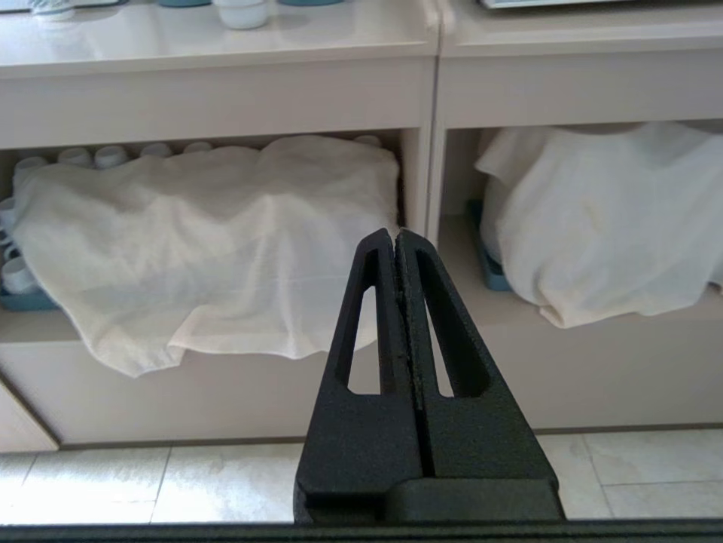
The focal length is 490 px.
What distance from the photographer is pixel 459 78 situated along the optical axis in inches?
23.09

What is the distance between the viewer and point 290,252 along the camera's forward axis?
85.3 cm

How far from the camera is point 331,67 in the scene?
22.55 inches

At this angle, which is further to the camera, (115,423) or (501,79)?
(115,423)

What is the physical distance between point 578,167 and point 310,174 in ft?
1.460

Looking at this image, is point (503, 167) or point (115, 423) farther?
point (115, 423)

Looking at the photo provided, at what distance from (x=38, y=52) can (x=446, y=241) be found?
0.767 m

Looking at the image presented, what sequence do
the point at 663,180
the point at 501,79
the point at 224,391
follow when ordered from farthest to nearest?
the point at 224,391 > the point at 663,180 > the point at 501,79

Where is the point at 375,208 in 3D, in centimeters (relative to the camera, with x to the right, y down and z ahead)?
(2.4, -11.2, 87.3)

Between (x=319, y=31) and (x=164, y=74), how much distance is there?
0.194m

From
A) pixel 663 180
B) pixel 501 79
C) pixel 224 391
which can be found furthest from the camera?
pixel 224 391

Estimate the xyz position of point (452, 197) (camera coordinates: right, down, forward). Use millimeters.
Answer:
(201, -166, 1096)

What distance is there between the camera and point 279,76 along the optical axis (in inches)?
22.75

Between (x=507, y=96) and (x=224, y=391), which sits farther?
(x=224, y=391)

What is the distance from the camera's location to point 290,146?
0.936 m

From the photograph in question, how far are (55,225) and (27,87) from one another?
1.196 ft

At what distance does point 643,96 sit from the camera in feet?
1.992

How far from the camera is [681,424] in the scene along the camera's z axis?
3.757 feet

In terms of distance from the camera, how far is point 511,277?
89.5 cm

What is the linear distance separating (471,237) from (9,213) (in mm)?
913

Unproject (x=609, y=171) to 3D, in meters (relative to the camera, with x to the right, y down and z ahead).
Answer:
(0.398, -0.161, 0.792)

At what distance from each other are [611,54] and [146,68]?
0.539 m

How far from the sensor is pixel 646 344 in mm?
938
